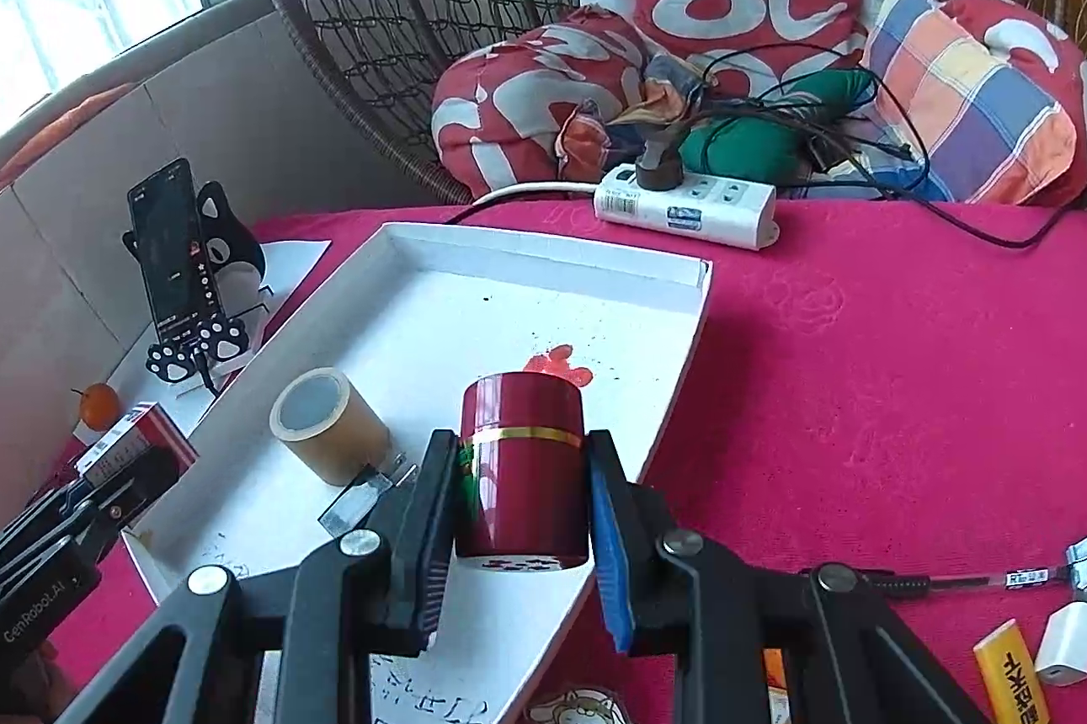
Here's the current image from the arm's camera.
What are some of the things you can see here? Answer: Dark red container, tape roll, white tray, phone, power strip, cushions, cables, small orange fruit
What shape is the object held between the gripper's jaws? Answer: A short cylinder
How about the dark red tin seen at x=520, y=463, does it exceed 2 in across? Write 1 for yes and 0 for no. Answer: 0
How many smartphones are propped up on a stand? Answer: There is one smartphone on a stand.
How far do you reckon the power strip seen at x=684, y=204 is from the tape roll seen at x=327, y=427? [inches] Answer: 10.2 in or so.
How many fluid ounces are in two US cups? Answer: Two US cups hold 16 US fluid ounces.
